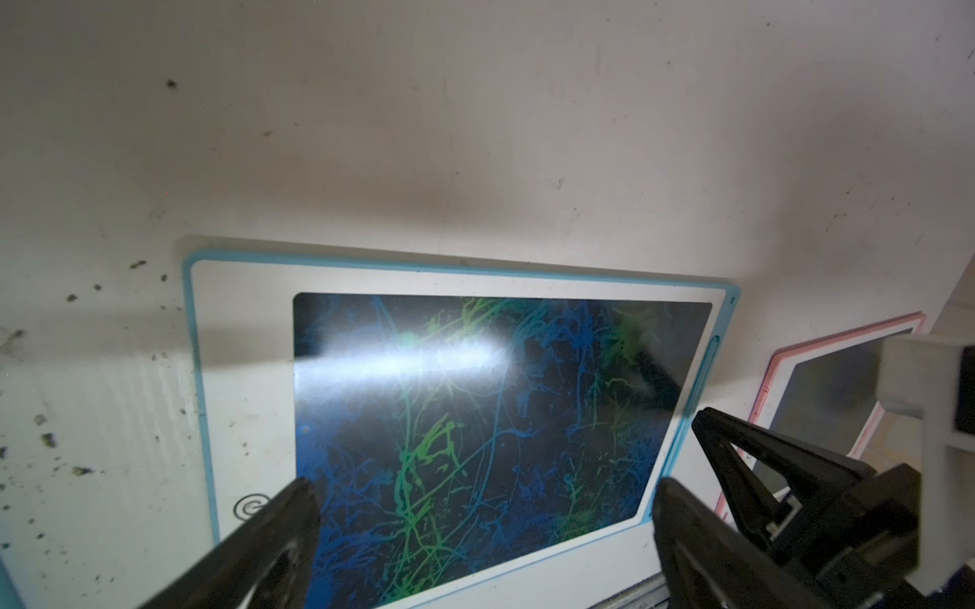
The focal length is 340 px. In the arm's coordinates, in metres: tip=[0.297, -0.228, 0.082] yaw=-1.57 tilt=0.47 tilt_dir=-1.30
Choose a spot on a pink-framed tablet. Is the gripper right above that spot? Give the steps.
Pink-framed tablet: pixel (817, 404)
Spot straight below the gripper: (419, 375)
Error right in the picture ≈ 0.405 m
Error up in the picture ≈ -0.133 m
Picture right, in the arm's axes = (cos(yaw), sin(yaw)) = (cos(-1.57), sin(-1.57)) = (0.001, -1.000)
Picture up, in the arm's axes = (-sin(yaw), cos(yaw)) = (1.000, 0.001)
Move = error right * picture right + error up * picture up = 0.405 * (0.001, -1.000) + (-0.133) * (1.000, 0.001) = (-0.133, -0.405) m
New position = tip + move = (0.297, -0.228) + (-0.133, -0.405) = (0.164, -0.633) m
Length of the move = sqrt((-0.133)^2 + (-0.405)^2) = 0.426 m
Lined up (within 0.02 m)? 0.426 >= 0.02, so no
